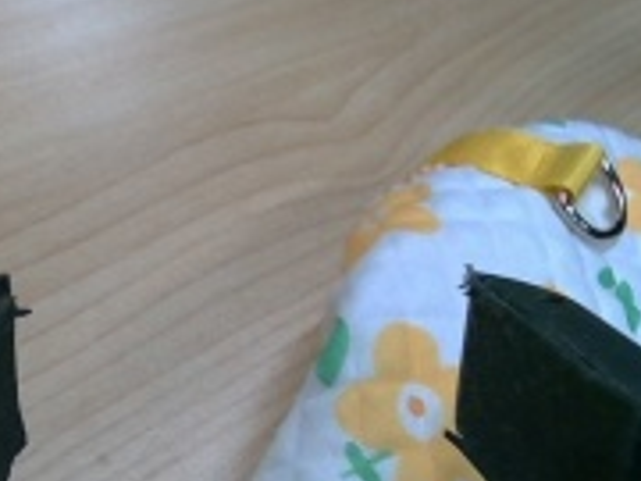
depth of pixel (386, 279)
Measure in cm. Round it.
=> 14
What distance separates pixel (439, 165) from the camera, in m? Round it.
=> 0.18
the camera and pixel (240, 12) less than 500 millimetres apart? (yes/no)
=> yes
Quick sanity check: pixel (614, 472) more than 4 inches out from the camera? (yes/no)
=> no
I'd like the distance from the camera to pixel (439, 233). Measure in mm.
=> 157
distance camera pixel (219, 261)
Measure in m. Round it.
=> 0.21
